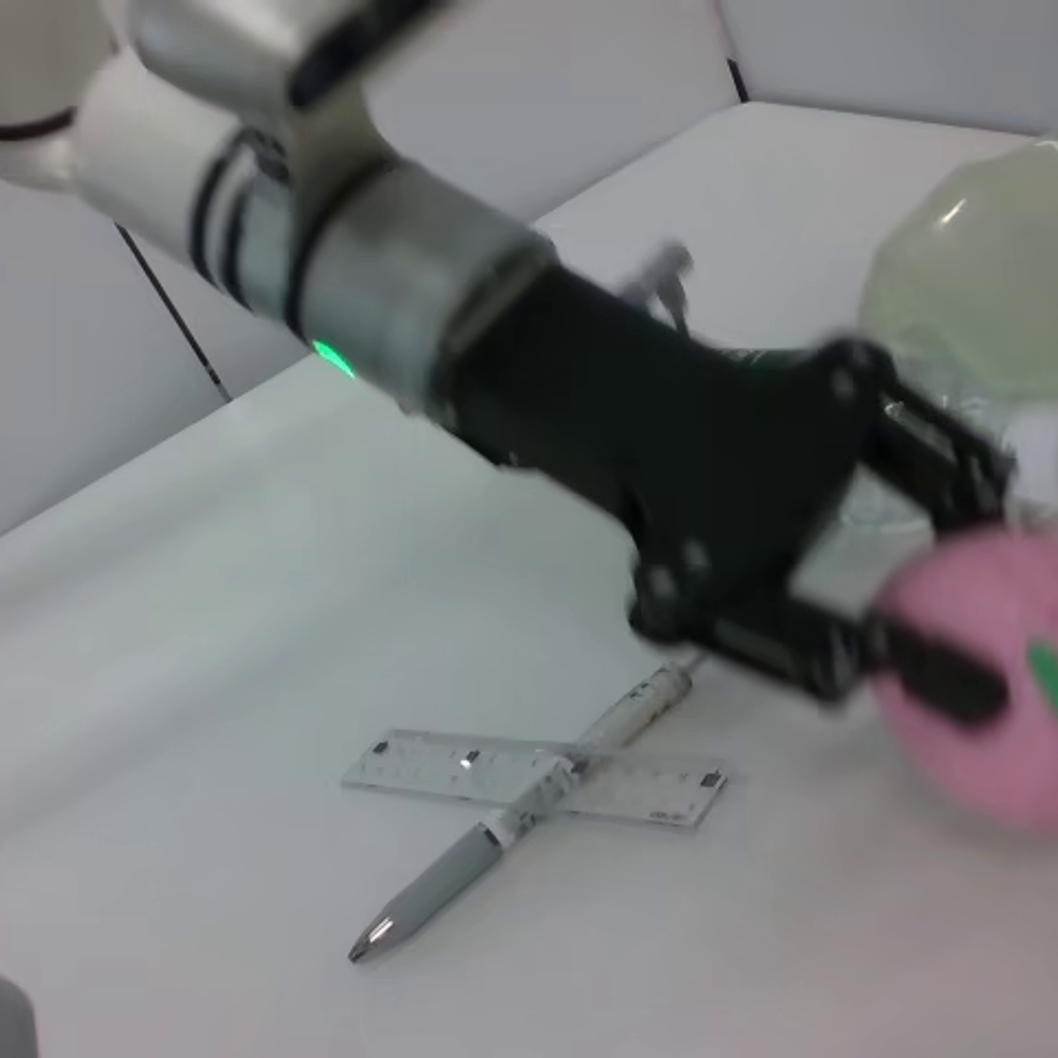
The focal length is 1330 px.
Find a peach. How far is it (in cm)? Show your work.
Position in the image: (1015, 691)
Edges: (1003, 532), (1003, 818)
Apparent size = 818 - 532 = 286 px
Actual size ~ 6.4 cm
Depth = focal length * actual size / apparent size = 1330 * 6.4 / 286 = 29.8 cm
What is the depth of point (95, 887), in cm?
49.3
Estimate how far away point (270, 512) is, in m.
0.702
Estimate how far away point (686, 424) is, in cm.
31.3
